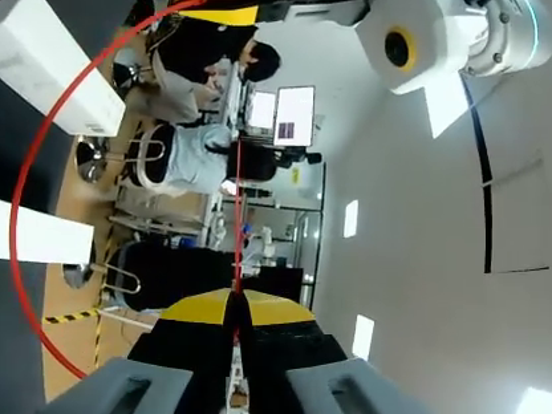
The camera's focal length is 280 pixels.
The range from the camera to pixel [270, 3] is 0.13 m.
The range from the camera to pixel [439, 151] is 2.21 m.
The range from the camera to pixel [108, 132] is 0.37 m.
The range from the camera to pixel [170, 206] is 1.89 m.
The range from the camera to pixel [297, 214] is 5.88 m.
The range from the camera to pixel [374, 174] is 3.88 m.
